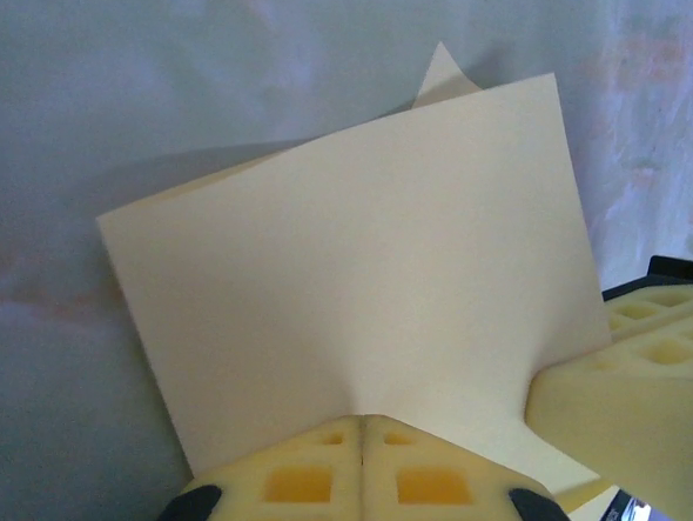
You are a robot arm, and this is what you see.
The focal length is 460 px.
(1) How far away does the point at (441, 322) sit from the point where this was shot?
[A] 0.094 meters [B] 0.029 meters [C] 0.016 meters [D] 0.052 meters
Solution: A
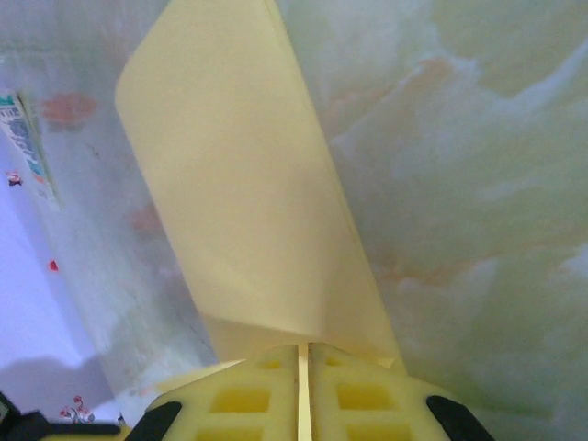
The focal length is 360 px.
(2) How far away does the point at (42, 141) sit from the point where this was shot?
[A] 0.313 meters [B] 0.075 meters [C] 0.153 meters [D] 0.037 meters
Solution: A
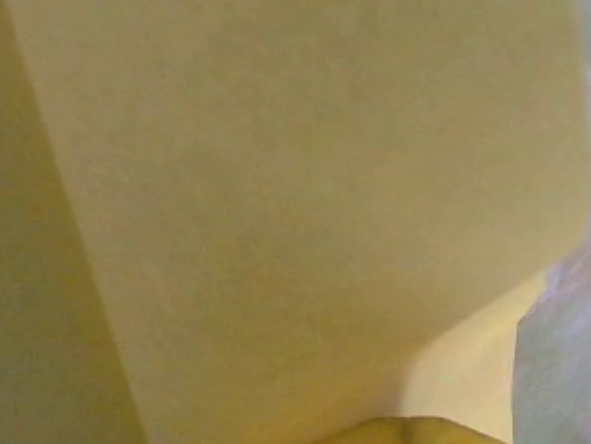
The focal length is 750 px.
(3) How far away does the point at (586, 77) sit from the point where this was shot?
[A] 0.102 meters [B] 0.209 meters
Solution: A
